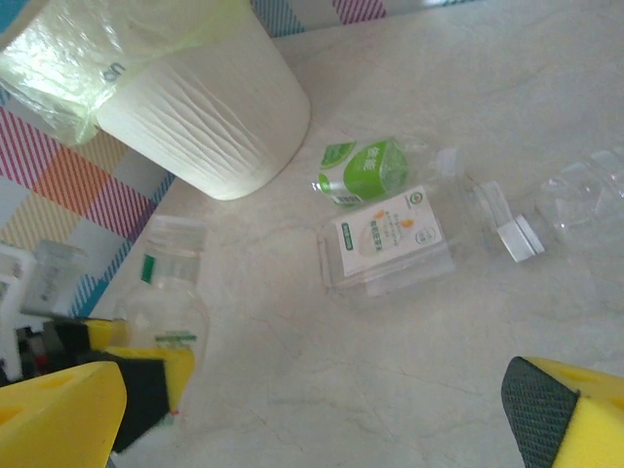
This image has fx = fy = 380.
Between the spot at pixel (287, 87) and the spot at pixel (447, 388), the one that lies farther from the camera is the spot at pixel (287, 87).
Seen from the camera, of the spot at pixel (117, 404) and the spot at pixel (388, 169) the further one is the spot at pixel (388, 169).
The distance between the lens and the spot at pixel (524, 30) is 41.4 cm.
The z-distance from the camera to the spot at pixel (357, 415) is 32.2 cm.
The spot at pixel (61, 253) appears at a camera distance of 22.8 cm.
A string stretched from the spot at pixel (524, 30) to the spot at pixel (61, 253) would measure 48.7 cm.
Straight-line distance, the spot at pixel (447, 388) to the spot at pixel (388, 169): 19.5 cm.
